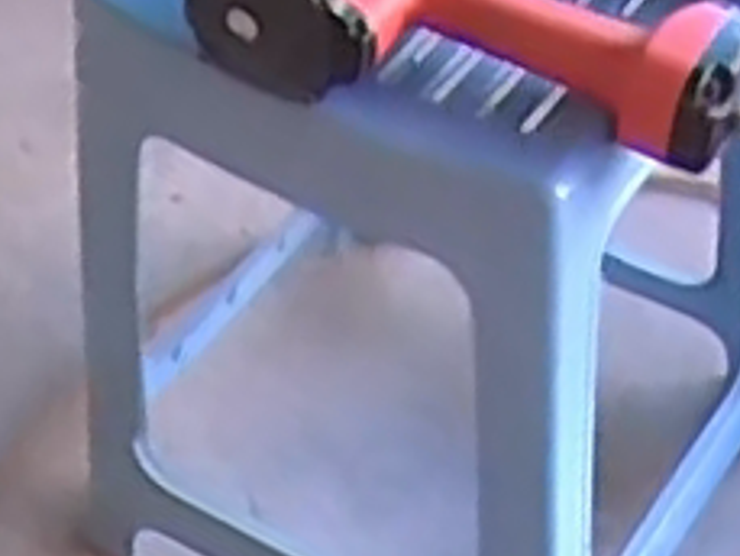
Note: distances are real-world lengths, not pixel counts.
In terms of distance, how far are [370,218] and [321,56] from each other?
101 millimetres

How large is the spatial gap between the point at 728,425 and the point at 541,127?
17.49 inches

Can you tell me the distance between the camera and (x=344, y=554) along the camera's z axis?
123.8 cm

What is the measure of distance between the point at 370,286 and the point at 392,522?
17.6 centimetres

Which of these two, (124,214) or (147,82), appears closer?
(147,82)

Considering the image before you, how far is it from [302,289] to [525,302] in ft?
1.417

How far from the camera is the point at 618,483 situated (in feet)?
4.092

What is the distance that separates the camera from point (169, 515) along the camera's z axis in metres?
1.151

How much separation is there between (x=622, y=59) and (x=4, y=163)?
0.733m

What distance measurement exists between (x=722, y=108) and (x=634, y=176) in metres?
0.058

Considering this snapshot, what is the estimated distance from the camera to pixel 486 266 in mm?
904

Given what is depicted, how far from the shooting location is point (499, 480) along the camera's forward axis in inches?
39.41

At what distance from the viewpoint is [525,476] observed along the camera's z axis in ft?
3.251

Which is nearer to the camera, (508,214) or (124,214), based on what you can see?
(508,214)

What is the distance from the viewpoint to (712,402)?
126.1 cm

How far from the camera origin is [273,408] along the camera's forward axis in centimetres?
128.9

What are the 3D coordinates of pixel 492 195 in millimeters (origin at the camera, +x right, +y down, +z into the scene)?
(59, -39, 862)

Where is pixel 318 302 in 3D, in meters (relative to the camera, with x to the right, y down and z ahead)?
(-0.037, 0.018, 1.320)

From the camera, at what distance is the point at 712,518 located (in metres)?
1.221

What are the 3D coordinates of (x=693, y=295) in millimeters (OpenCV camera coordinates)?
(223, 12, 1236)
